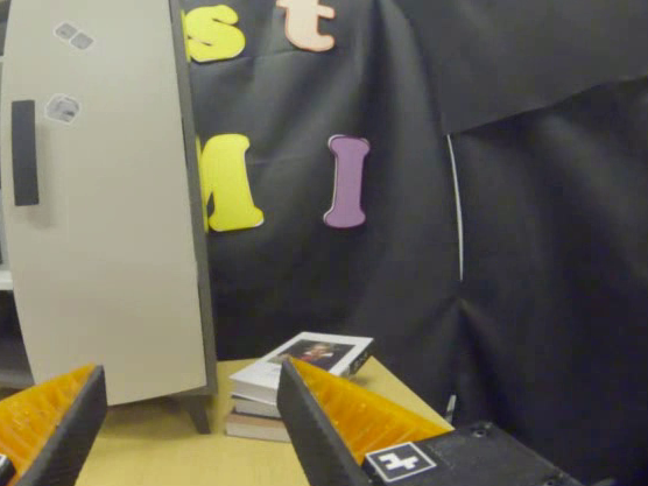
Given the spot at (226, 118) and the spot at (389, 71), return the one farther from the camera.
the spot at (389, 71)
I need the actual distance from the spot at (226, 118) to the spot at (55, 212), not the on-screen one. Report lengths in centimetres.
about 67.1 cm
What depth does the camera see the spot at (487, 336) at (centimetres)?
about 106.1 cm
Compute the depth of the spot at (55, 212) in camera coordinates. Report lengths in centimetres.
about 39.8 cm
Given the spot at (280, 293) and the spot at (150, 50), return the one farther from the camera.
the spot at (280, 293)
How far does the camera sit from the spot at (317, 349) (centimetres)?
about 74.1 cm
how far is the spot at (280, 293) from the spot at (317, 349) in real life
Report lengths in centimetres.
about 34.0 cm
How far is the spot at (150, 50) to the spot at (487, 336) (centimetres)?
about 117.9 cm
